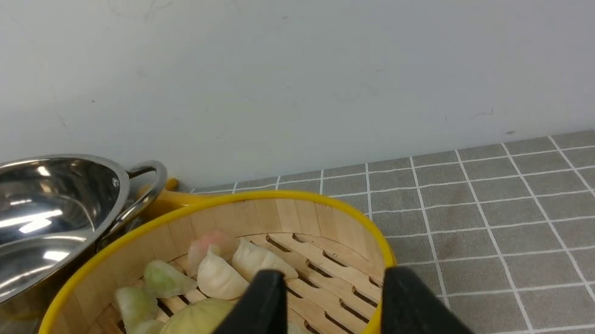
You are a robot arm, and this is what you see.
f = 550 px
Would you say the spot at pixel <571, 117> lies more than 100 centimetres from where the camera is? Reply YES or NO.
NO.
From the camera's point of view, is the spot at pixel <365, 230> more than 20 centimetres away? Reply YES or NO.
YES.
Does the spot at pixel <553, 22> lie beyond 100 centimetres of the camera? Reply YES or NO.
NO.
Tell me the distance from the camera to the spot at pixel <16, 23>. Use centimetres. Round it. Say it as you would aloud.
Fifty-four centimetres.
Of the spot at pixel <417, 140> and the spot at pixel <161, 254>, which one is farther from the camera?
The spot at pixel <417, 140>.
Find the distance between the spot at pixel <460, 234> and the camera. Use centimetres. Round it. Say it as you would aloud.
Forty-four centimetres.
So how far is the spot at pixel <553, 22> from the spot at pixel <365, 230>? Use centimetres. Round it. Say it as you would aloud.
Thirty centimetres.
